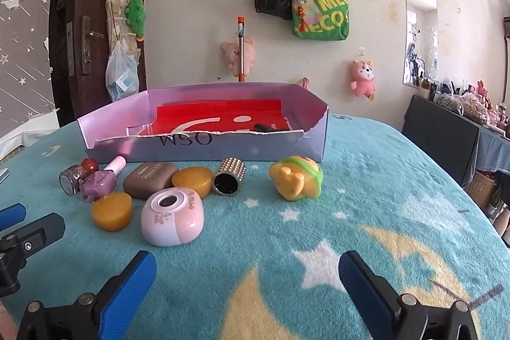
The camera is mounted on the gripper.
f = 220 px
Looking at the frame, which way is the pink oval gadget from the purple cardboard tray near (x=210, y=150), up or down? Down.
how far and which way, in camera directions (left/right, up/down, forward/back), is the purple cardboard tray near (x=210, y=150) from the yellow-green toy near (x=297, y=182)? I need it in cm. Left 7.7cm, then up 3.7cm, then forward 7.1cm.
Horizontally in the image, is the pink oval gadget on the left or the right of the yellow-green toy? Left.
